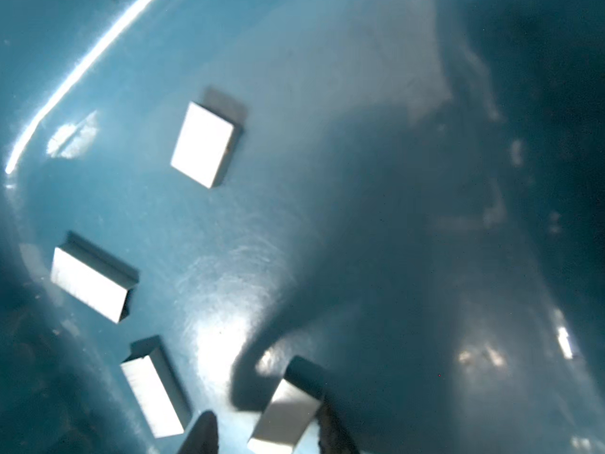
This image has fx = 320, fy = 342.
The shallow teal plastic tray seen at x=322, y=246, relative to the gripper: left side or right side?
right
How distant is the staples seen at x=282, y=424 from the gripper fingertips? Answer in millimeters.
5
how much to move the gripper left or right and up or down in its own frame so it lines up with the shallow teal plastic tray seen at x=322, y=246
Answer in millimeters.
right by 15, then up by 52
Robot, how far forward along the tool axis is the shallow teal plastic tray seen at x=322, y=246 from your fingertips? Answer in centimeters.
1
